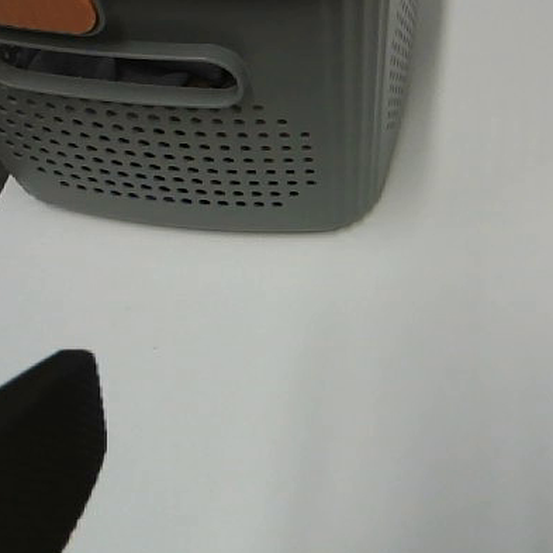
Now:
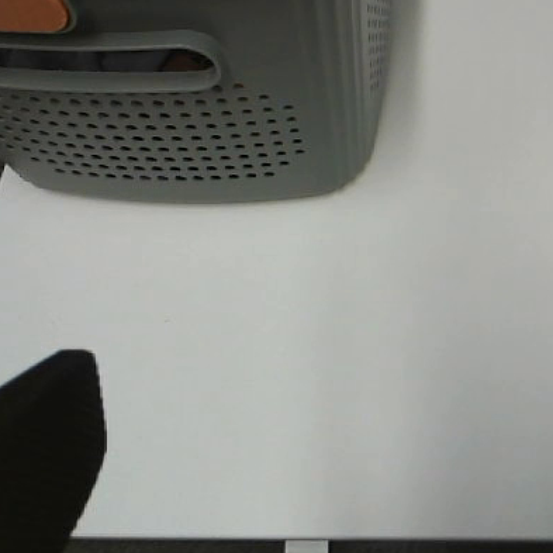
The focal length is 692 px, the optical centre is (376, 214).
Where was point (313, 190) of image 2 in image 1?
[319, 225]
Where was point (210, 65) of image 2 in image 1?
[232, 83]
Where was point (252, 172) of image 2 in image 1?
[260, 200]
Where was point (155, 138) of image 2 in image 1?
[167, 156]
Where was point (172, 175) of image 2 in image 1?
[179, 197]
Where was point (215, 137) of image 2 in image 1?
[228, 160]
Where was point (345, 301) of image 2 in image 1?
[343, 341]
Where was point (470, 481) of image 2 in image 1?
[462, 541]
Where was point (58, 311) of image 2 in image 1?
[45, 328]
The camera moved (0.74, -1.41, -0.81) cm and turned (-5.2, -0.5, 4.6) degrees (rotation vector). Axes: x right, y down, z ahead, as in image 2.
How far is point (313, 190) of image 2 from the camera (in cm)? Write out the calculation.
Match in image 1: (319, 225)
Lens distortion: small
With the camera's turn undone = (319, 225) rotated by (5.2, 0.5, -4.6) degrees = (323, 166)
Parallax in y = 166 - 190 = -24 px
Pixels from centre = 166 - 214 = -48 px
Depth = (focal length × move down - pixels from centre × move ahead) / parallax = (692 × (-1.41) - (-48) × (-0.81)) / (-24) = (-975.72 - 38.88) / (-24) = -1014.6 / (-24) = 42.3 cm
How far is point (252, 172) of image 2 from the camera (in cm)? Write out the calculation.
Match in image 1: (260, 200)
Lens distortion: small
With the camera's turn undone = (260, 200) rotated by (5.2, 0.5, -4.6) degrees = (262, 146)
Parallax in y = 146 - 172 = -26 px
Pixels from centre = 146 - 214 = -68 px
Depth = (focal length × move down - pixels from centre × move ahead) / parallax = (692 × (-1.41) - (-68) × (-0.81)) / (-26) = (-975.72 - 55.08) / (-26) = -1030.8 / (-26) = 39.6 cm
